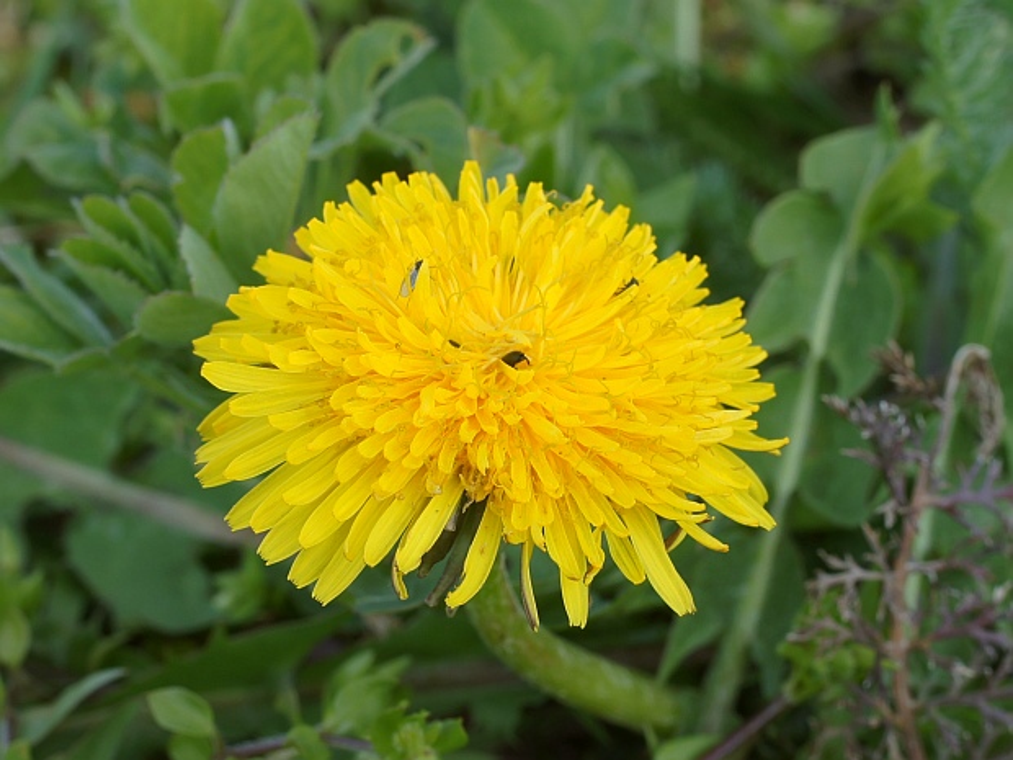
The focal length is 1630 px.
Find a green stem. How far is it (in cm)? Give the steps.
Location: (567, 664)
Edges: (468, 603), (670, 728)
Size in the image = sqrt((670 - 468)^2 + (728 - 603)^2) = 238 px
True size ≈ 1.9 cm
Distance = focal length * true size / size in the image = 1630 * 1.9 / 238 = 13.0 cm
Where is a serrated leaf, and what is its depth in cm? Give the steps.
Location: (262, 196)
Edges: (229, 270), (301, 115)
Size in the image = sqrt((301 - 229)^2 + (270 - 115)^2) = 171 px
True size ≈ 1.3 cm
Distance = focal length * true size / size in the image = 1630 * 1.3 / 171 = 12.4 cm
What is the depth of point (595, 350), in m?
0.110
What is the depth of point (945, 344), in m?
0.167
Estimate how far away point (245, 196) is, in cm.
12.8
